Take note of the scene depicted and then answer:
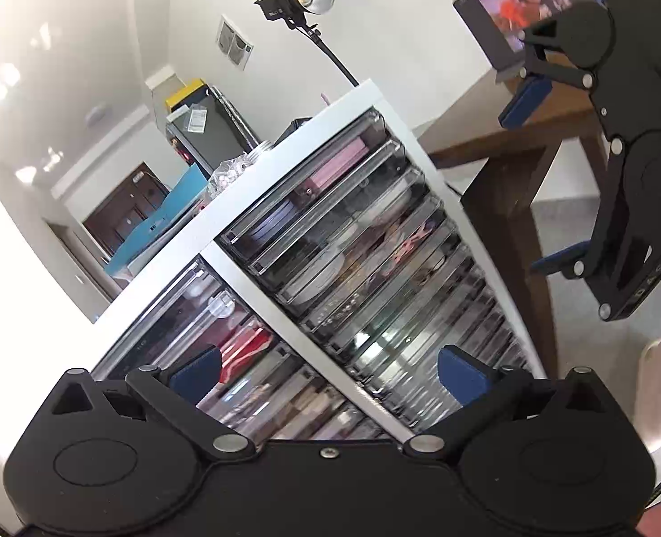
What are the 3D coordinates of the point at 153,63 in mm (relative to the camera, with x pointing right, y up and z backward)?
(-1772, 2048, -2532)

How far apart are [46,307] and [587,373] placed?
8.564 feet

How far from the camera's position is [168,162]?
380.1 cm

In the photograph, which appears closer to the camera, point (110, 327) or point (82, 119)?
point (110, 327)

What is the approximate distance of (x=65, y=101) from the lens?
1.960 metres

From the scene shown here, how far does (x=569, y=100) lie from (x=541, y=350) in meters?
0.559

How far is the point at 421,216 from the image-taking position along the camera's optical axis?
1.331 ft

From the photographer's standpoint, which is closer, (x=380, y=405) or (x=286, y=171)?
(x=286, y=171)

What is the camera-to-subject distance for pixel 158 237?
1.047 feet

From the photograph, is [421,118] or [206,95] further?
[206,95]

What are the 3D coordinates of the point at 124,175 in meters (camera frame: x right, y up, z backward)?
(-2.628, 1.187, -3.583)

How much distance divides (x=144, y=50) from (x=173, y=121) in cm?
85.3

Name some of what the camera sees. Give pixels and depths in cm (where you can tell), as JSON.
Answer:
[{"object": "dark wooden table", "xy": [522, 149], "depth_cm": 33.4}, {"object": "white drawer cabinet", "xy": [321, 118], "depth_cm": 34.4}, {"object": "clear jar", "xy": [230, 172]}, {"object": "blue box", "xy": [164, 220], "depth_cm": 31.3}, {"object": "lit screen", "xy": [518, 15], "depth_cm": 43.3}]

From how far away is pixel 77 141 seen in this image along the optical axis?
8.886 feet

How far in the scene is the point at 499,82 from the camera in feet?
1.553

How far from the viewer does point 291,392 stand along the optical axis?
379 mm

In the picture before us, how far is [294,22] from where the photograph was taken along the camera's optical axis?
1.032 m

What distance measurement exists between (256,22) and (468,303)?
1.917m
